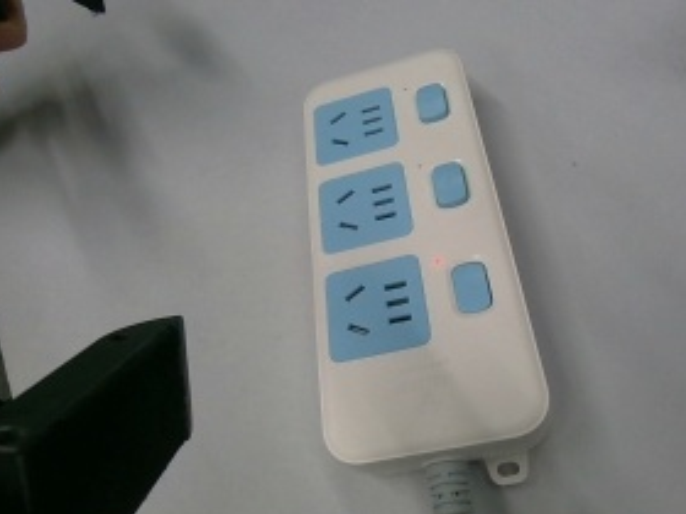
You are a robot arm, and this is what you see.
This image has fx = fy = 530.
<question>Edge to edge, how wide is the power strip, in metres? Round it. Leave out the unit.</question>
<answer>0.07</answer>
<question>how far away is the power strip from the camera in this shot
Use metres. Round it. Leave out the unit.</question>
<answer>0.16</answer>
